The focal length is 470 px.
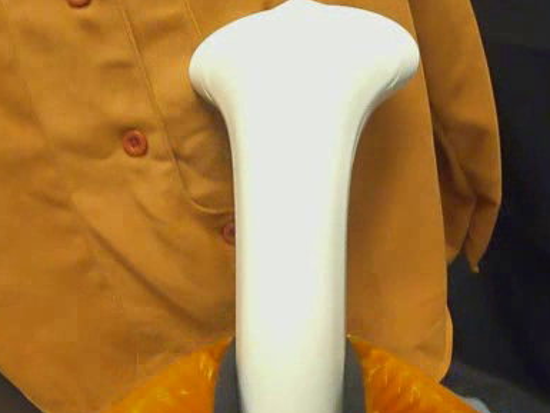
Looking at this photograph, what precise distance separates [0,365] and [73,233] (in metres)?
0.141

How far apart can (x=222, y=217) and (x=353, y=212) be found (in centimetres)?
8.7

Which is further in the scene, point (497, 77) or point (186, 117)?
point (497, 77)

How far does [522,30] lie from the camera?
591 millimetres

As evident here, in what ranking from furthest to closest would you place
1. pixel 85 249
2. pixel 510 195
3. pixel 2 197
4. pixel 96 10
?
1. pixel 510 195
2. pixel 85 249
3. pixel 2 197
4. pixel 96 10

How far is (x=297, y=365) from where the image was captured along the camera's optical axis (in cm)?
11.8

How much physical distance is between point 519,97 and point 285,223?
679mm

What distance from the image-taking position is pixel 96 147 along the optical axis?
0.850 feet

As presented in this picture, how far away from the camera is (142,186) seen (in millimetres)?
273

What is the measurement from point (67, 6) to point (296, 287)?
0.710 ft

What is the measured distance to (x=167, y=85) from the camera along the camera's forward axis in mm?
254

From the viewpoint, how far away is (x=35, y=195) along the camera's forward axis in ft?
0.855

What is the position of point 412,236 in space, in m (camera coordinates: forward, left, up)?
(0.326, -0.098, -0.026)

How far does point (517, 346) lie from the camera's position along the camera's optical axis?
84.5 centimetres

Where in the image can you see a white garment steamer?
(296,182)

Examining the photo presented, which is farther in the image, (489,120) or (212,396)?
(489,120)

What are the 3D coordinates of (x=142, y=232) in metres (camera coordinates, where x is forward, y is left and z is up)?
(0.281, 0.082, -0.020)

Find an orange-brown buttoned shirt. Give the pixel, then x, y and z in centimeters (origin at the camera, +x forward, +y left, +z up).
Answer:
(40, 82), at (23.6, 13.6, 7.7)

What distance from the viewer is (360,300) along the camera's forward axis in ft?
1.109
